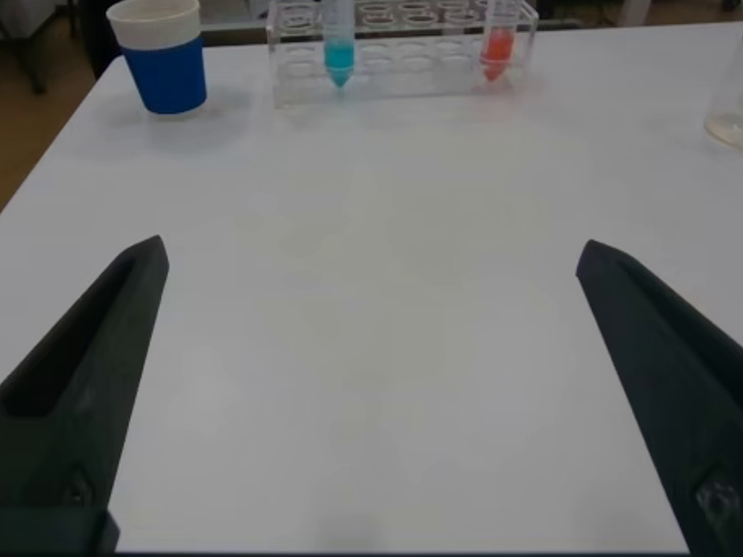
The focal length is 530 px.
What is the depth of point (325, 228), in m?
0.363
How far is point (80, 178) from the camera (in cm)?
42.1
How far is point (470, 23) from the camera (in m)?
0.489
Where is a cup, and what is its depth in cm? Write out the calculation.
Pixel: (175, 75)
Endpoints: (126, 57), (200, 51)
Apparent span = sqrt((200 - 126)**2 + (57 - 51)**2) = 74 px
Actual span ~ 6.3 cm
Depth = focal length * actual span / apparent span = 530 * 6.3 / 74 = 45.1 cm
